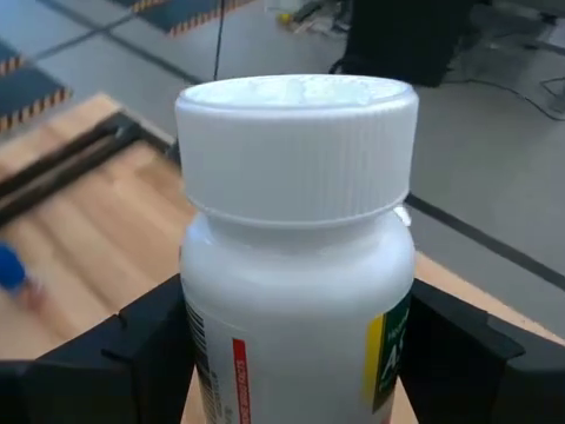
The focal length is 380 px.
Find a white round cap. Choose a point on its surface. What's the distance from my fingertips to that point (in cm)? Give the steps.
Where the fingertips would meet: at (295, 280), depth ≈ 10.9 cm
White round cap: at (297, 140), depth ≈ 6.0 cm
Ahead = object depth − fingertip depth = 6.0 − 10.9 = -4.9 cm
Right of the fingertips ≈ -0.4 cm
Down from the fingertips ≈ -3.0 cm
Distance = √(ahead² + right² + down²) = √((-4.9)² + (-0.4)² + (-3.0)²) = 5.8 cm
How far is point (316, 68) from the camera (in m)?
2.50
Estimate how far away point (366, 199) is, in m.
0.07
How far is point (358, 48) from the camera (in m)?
2.22
